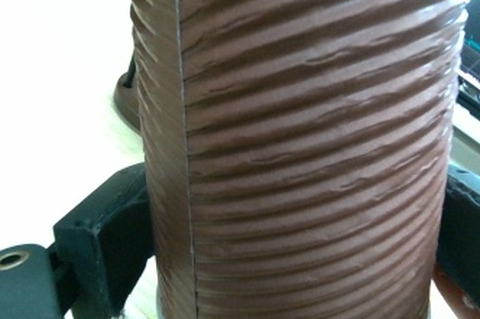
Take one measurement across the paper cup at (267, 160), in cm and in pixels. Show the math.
Real size ≈ 6.0 cm
Opposite edges: (146, 160), (447, 160)
Apparent size = 447 - 146 = 301 px
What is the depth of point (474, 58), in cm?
155.5
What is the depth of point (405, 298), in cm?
6.7
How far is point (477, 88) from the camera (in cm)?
158.7
